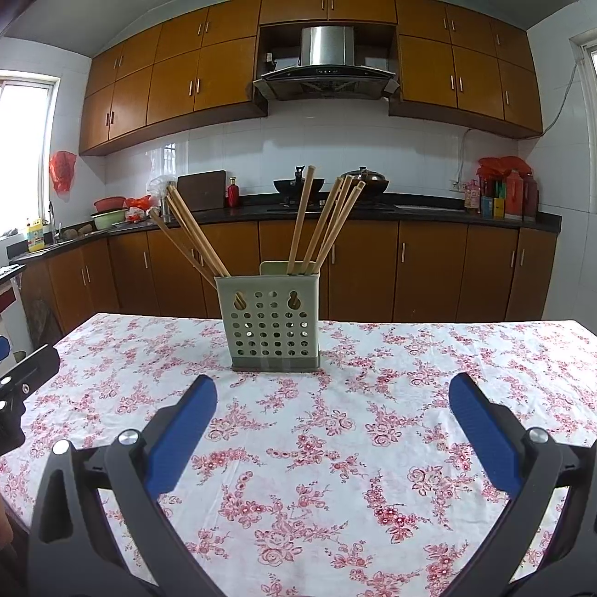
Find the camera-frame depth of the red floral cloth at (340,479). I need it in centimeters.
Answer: It's 22.5 cm away.
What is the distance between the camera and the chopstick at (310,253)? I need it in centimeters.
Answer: Looks like 33.0 cm.
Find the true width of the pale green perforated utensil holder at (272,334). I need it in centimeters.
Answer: Around 12.8 cm across.
